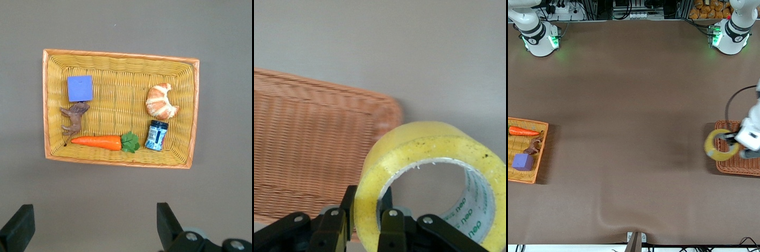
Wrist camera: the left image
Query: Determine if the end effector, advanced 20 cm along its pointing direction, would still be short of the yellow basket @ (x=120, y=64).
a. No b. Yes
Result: b
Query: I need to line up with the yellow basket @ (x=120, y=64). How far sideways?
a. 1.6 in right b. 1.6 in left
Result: a
